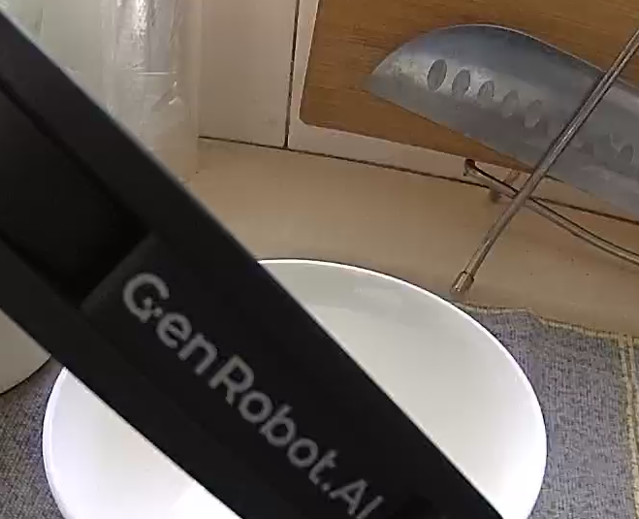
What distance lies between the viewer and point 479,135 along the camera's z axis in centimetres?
27.8

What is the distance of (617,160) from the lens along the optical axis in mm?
265

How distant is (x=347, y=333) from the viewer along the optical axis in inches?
7.82

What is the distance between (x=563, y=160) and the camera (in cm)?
27.3

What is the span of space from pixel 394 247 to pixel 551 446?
12.5 centimetres

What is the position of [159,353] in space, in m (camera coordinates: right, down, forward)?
(-0.016, 0.009, 0.069)

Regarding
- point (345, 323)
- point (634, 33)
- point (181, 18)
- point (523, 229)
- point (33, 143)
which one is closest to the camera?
point (33, 143)

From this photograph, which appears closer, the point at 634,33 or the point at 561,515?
the point at 561,515

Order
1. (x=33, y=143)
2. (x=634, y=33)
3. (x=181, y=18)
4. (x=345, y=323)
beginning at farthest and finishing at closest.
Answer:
(x=181, y=18), (x=634, y=33), (x=345, y=323), (x=33, y=143)

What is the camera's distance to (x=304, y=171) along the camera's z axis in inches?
15.00

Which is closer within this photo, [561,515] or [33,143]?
[33,143]

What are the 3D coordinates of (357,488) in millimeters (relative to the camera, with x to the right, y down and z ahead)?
(4, 26, 79)

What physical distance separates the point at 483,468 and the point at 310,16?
0.886 feet

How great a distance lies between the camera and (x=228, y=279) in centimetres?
6.9

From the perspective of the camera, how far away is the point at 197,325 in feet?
0.23

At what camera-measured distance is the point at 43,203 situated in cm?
6.4

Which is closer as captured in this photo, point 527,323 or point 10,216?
point 10,216

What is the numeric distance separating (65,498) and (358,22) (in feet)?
0.71

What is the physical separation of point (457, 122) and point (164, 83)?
0.447 feet

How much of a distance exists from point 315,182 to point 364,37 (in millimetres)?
107

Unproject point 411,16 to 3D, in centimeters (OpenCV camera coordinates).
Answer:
(3.6, -9.7, 27.2)

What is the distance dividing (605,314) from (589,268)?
35mm

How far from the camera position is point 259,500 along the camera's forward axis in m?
0.08
